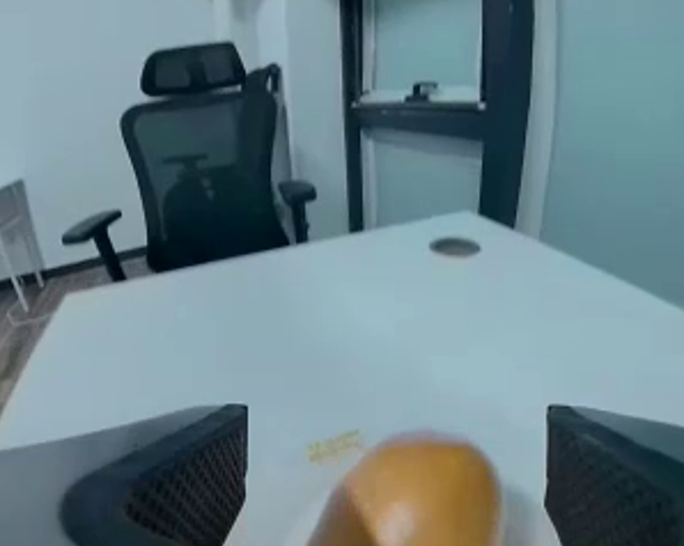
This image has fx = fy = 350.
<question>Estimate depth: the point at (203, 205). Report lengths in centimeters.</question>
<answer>114.0</answer>
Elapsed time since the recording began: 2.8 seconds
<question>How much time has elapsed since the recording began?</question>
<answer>2.8 seconds</answer>
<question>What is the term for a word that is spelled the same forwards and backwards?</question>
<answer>Such a word is called a palindrome.</answer>
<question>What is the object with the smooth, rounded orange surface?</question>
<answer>It is a rounded orange item that resembles a piece of fruit or a vegetable, though its exact identity is unclear.</answer>
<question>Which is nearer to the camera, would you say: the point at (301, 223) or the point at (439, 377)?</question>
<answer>point at (439, 377)</answer>
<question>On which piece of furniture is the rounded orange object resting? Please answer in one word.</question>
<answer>Table</answer>
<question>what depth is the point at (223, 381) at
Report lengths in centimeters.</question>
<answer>27.2</answer>
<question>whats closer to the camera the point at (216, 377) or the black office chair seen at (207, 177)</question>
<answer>point at (216, 377)</answer>
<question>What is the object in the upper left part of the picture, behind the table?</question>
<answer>It is an office chair with a headrest and armrests.</answer>
